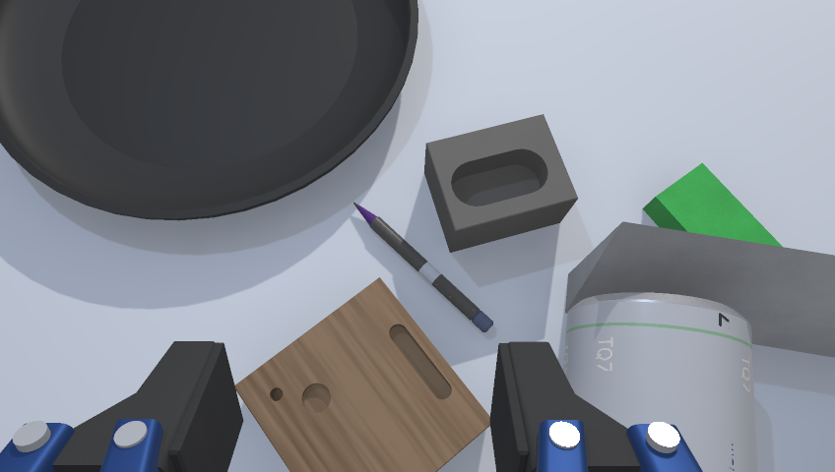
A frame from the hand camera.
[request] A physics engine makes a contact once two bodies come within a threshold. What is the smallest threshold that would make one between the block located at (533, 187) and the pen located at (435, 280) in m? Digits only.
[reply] 0.012
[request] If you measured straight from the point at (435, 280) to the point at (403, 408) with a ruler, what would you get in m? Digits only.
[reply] 0.067
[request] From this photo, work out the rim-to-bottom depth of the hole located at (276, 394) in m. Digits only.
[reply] 0.008
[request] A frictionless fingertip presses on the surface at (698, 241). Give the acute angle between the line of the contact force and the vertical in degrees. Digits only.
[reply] 75
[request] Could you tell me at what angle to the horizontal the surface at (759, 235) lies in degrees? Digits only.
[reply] 0
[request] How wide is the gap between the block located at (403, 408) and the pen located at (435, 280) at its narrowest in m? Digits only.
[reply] 0.019
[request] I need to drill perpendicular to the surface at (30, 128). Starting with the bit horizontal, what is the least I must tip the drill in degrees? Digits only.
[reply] 63
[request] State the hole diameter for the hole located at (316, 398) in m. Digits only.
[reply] 0.013
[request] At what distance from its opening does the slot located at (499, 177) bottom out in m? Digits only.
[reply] 0.017
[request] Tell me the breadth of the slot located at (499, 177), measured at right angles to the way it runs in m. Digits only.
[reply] 0.024
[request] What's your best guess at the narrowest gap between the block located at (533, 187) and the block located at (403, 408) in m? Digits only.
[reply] 0.040
